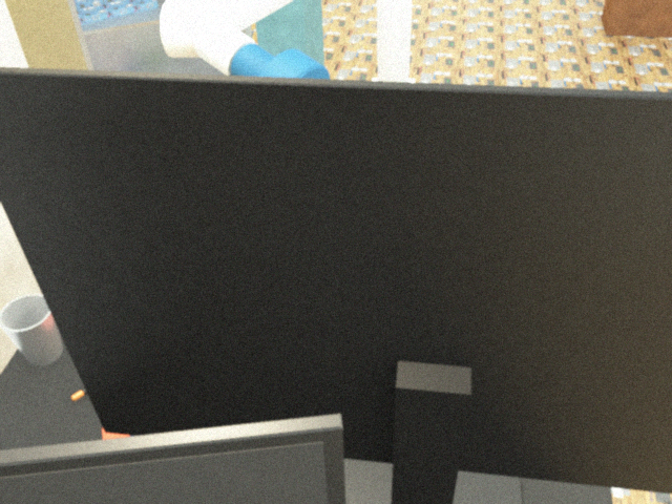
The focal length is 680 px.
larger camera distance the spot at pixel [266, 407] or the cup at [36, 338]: cup at [36, 338]
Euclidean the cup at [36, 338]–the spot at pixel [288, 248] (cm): 52.9
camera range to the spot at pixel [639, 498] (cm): 148.2
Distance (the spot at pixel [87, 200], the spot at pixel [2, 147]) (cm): 6.1
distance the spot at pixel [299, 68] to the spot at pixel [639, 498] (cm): 130.5
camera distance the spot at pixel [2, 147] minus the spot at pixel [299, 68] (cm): -21.0
